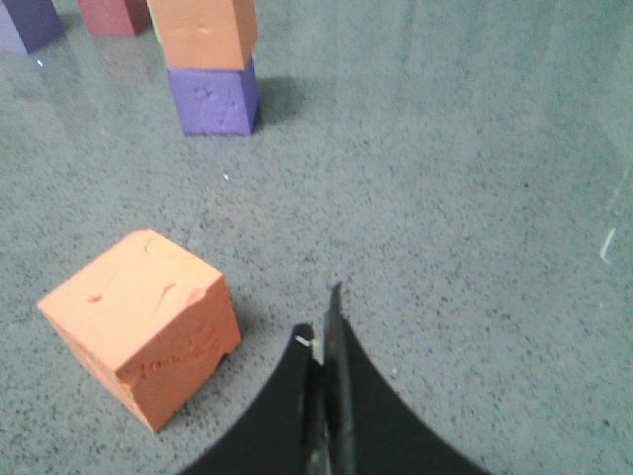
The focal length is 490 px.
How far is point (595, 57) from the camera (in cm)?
49.0
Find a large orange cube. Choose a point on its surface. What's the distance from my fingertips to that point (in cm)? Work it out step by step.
Where the fingertips would meet: at (325, 359), depth ≈ 11.7 cm
Large orange cube: at (143, 321), depth ≈ 21.7 cm
Forward = object depth - fingertip depth = 21.7 - 11.7 = 10.0 cm
Right of the fingertips ≈ -7.8 cm
Down from the fingertips ≈ 1.0 cm
Distance = √(forward² + right² + down²) = √(10.0² + (-7.8)² + 1.0²) = 12.7 cm
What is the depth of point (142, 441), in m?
0.239
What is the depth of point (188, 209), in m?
0.357
